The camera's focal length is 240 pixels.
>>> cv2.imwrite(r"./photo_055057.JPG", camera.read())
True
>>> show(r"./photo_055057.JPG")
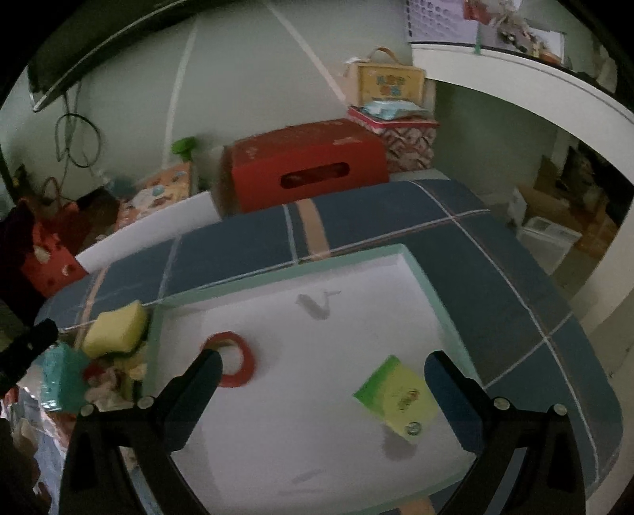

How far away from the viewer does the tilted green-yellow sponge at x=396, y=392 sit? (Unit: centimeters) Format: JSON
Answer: {"estimate_cm": 16.5}
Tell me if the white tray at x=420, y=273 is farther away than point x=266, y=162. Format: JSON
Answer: {"estimate": false}
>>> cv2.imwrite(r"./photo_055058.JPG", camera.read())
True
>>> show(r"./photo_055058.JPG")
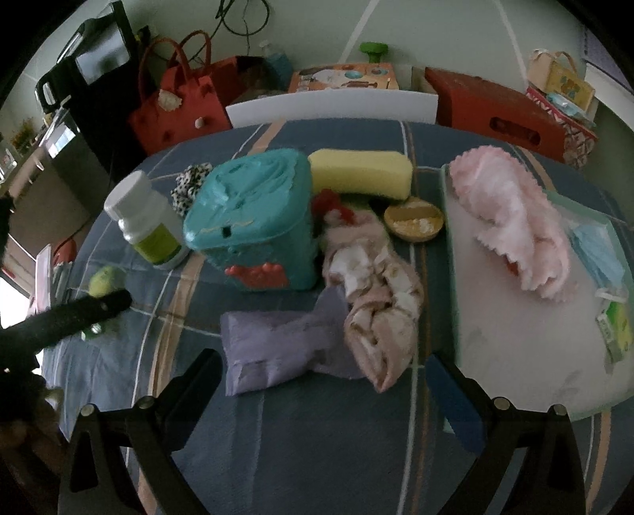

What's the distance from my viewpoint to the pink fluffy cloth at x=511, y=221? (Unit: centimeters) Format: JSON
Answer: {"estimate_cm": 12.1}
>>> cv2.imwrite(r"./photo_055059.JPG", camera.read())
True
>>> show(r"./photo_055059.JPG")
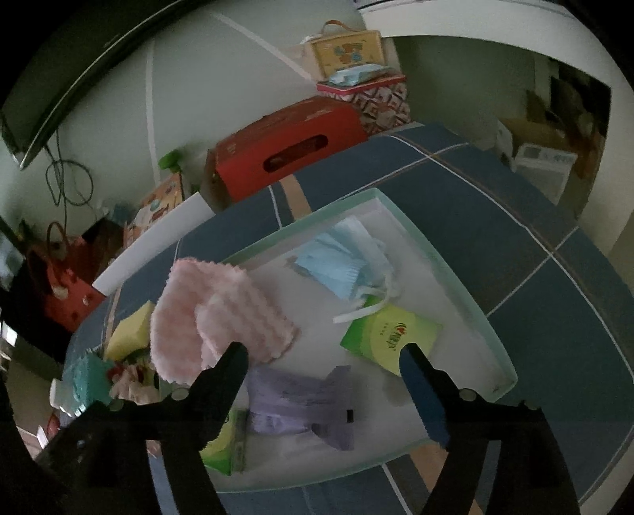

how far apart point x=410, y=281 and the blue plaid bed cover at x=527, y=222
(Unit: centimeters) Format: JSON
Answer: {"estimate_cm": 16.0}
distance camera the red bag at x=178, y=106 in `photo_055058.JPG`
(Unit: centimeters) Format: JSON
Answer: {"estimate_cm": 37.5}
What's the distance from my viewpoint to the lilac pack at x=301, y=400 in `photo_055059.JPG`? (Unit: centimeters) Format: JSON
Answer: {"estimate_cm": 15.3}
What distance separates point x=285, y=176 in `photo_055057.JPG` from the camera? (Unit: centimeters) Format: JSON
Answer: {"estimate_cm": 46.3}
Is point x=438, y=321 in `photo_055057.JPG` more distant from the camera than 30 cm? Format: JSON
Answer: {"estimate": false}
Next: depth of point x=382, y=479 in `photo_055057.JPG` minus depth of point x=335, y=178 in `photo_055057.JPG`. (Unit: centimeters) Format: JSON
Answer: {"estimate_cm": -34.5}
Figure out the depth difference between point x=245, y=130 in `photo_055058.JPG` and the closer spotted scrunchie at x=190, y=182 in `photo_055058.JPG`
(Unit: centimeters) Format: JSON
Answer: {"estimate_cm": 11.7}
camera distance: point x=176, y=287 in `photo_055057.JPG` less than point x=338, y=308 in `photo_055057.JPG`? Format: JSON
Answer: {"estimate": false}
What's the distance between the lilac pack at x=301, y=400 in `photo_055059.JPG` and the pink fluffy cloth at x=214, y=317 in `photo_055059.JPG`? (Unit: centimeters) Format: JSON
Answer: {"estimate_cm": 10.1}
